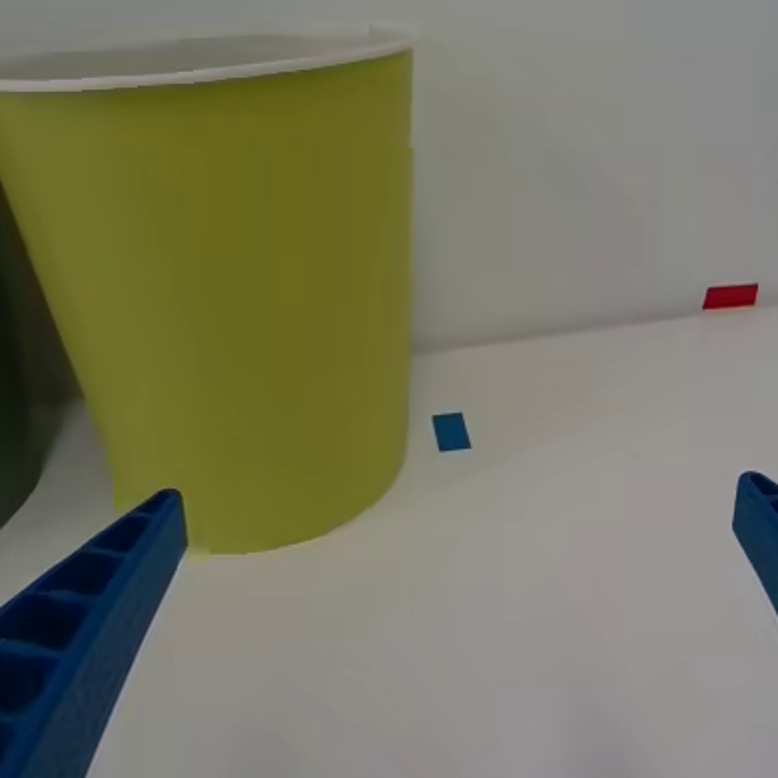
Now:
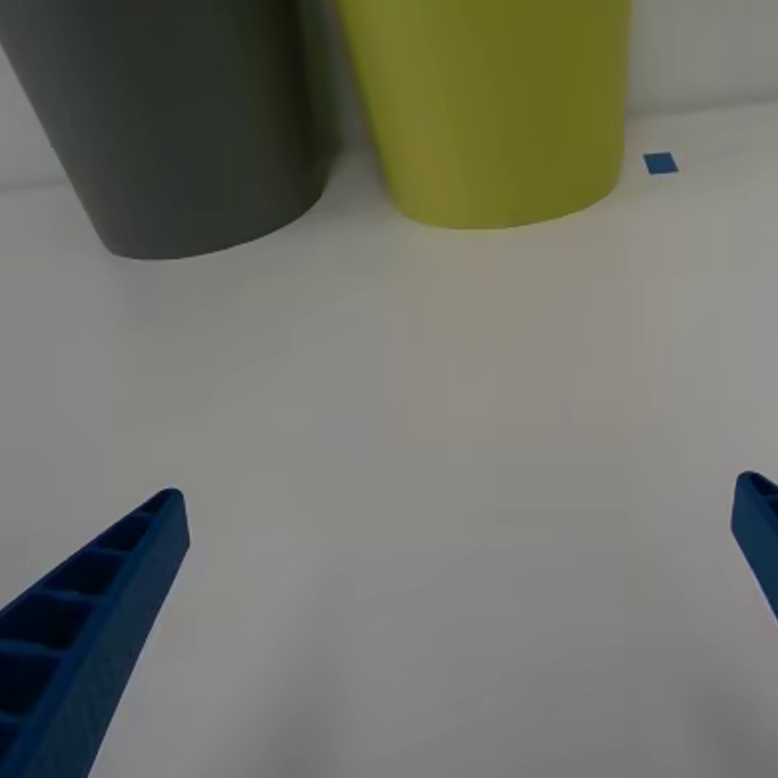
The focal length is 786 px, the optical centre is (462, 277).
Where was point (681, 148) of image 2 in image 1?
[473, 409]
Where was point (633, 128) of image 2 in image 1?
[421, 372]
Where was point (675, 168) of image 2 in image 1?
[467, 442]
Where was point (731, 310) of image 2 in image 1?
[534, 712]
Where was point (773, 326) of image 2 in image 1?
[584, 742]
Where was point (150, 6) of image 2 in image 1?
out of view
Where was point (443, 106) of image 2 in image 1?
[177, 425]
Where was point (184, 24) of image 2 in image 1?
out of view
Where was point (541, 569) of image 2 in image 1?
out of view
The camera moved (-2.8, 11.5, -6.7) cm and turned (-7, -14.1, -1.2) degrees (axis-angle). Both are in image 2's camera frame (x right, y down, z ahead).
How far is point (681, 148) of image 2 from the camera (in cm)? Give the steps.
In image 1: (473, 409)
Lens distortion: small
Corrected for the turn = (473, 409) rotated by (7, 14.1, 1.2) degrees = (668, 316)
Shift in y = 316 - 148 = 168 px
Pixels from centre = 316 - 277 = 39 px
Depth = (focal length × move down - pixels from centre × move ahead) / shift = (786 × 11.5 - 39 × (-6.7)) / 168 = (9039 - (-261.3)) / 168 = 9300.3 / 168 = 55.4 cm
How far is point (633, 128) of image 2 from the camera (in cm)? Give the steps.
In image 1: (421, 372)
Lens distortion: small
Corrected for the turn = (421, 372) rotated by (7, 14.1, 1.2) degrees = (615, 277)
Shift in y = 277 - 128 = 149 px
Pixels from centre = 277 - 277 = 0 px
Depth = (focal length × move down - pixels from centre × move ahead) / shift = (786 × 11.5 - 0 × (-6.7)) / 149 = (9039 - 0) / 149 = 9039 / 149 = 60.7 cm
